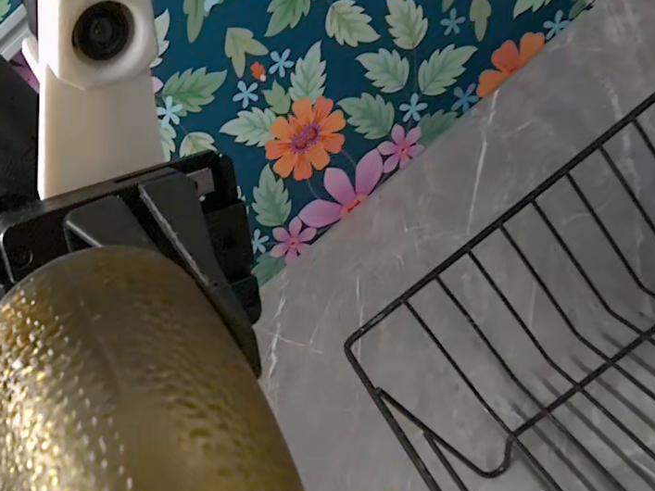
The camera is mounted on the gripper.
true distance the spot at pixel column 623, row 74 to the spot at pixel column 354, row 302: 0.324m
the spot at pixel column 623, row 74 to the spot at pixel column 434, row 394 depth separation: 0.134m
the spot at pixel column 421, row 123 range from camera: 0.831m
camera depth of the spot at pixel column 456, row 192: 0.680m
